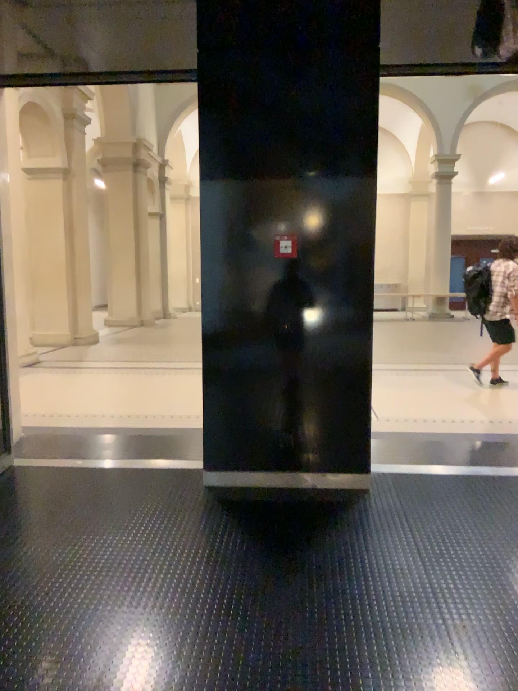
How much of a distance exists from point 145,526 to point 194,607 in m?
0.78

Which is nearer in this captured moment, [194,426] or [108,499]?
[108,499]

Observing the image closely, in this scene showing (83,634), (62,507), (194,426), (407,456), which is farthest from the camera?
(194,426)

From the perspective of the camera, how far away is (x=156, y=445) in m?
4.56

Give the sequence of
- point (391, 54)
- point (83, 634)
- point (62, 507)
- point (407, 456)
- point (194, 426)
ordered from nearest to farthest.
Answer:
point (83, 634) → point (62, 507) → point (391, 54) → point (407, 456) → point (194, 426)

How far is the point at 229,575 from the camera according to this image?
103 inches

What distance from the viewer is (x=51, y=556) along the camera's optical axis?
2.77 m

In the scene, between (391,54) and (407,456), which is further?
(407,456)

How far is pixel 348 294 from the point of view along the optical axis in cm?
337

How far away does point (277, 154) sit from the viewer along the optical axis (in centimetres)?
331

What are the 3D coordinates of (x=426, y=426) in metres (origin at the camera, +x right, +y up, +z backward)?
(1.35, -0.68, -4.70)

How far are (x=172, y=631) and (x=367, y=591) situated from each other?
84cm

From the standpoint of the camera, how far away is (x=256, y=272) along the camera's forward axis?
3393mm

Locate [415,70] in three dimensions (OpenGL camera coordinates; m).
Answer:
(0.96, 1.69, -3.57)

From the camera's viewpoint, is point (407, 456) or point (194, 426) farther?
point (194, 426)

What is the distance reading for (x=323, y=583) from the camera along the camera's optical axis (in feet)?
8.36

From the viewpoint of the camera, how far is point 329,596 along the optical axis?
8.03 feet

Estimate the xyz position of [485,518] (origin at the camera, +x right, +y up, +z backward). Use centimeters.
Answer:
(122, -95, -313)

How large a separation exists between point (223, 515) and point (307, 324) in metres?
1.19

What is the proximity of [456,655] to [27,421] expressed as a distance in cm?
363

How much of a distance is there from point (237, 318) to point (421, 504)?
1.51 metres

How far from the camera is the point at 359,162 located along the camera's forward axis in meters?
3.28

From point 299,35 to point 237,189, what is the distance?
0.91m
